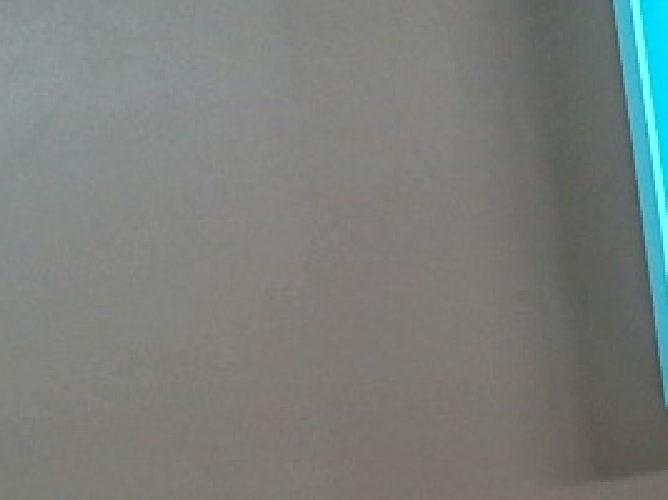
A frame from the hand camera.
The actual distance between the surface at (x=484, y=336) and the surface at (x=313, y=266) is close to 11 cm.
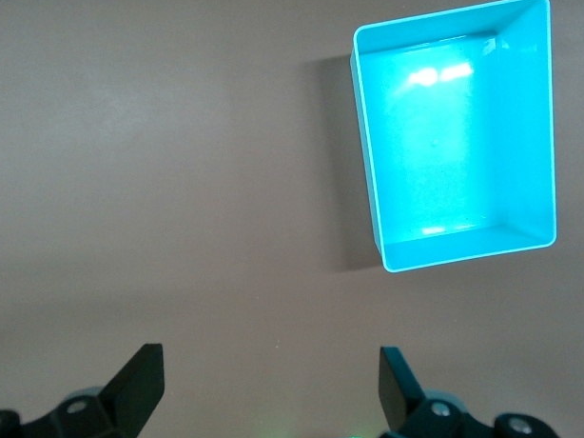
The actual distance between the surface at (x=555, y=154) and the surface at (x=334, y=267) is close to 40 cm.
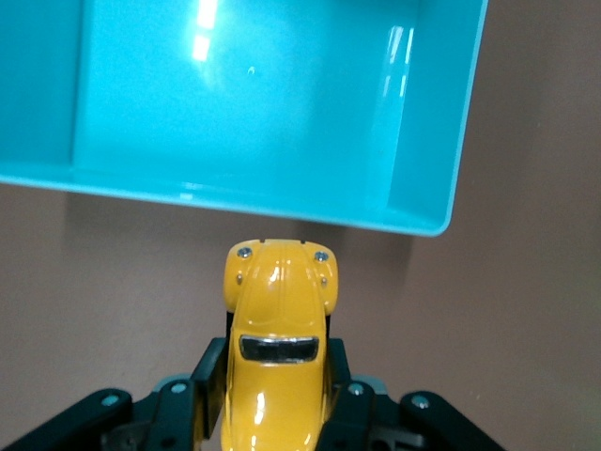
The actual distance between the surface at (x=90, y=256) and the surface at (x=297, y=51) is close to 28 cm.
